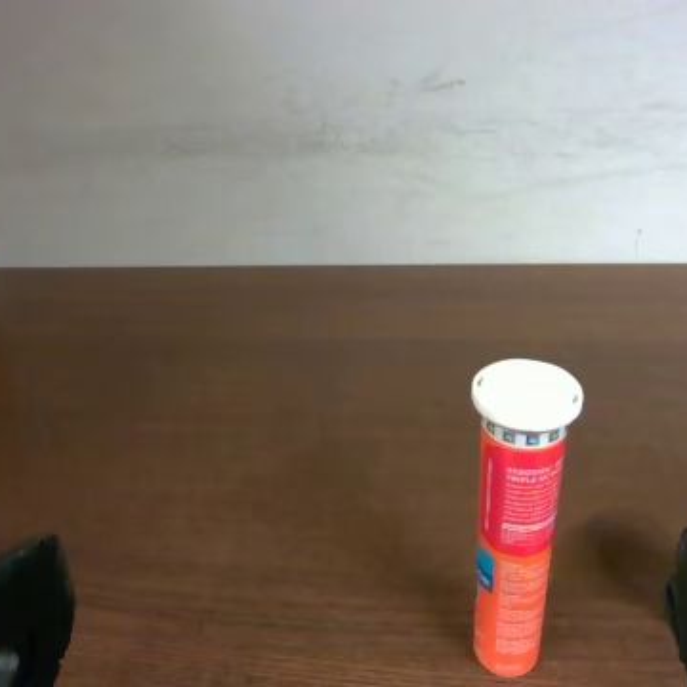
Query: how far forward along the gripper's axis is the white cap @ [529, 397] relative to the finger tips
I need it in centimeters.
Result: 8.9
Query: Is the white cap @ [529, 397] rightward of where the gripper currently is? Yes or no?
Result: Yes.
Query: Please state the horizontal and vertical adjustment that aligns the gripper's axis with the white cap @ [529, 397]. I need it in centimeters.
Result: 4.6 to the right; 2.4 down
